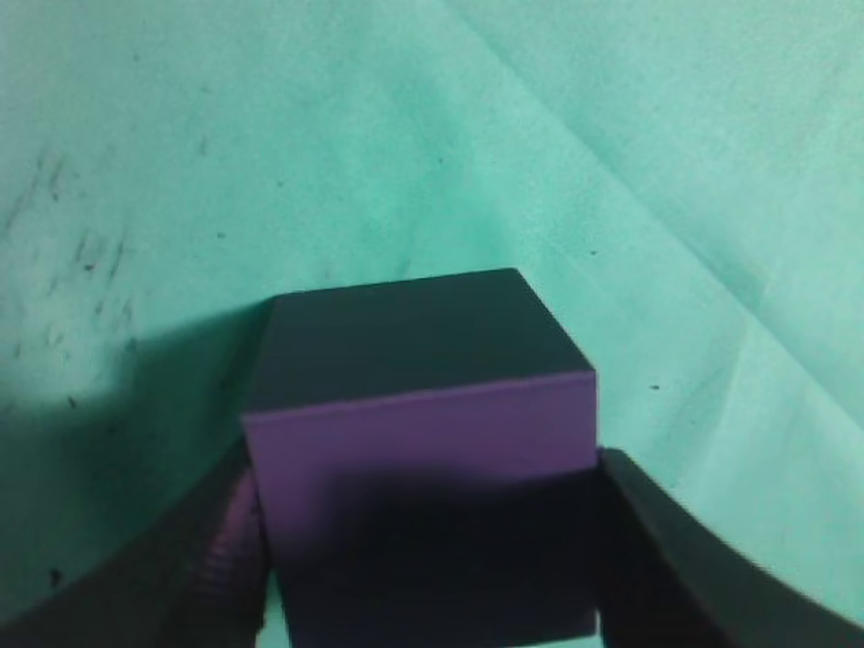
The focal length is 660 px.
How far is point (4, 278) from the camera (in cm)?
15.0
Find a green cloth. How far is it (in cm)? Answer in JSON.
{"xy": [208, 158], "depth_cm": 14.8}
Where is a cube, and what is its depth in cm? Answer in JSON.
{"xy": [421, 411], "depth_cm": 10.1}
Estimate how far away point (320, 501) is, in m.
0.105
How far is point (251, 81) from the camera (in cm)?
14.4
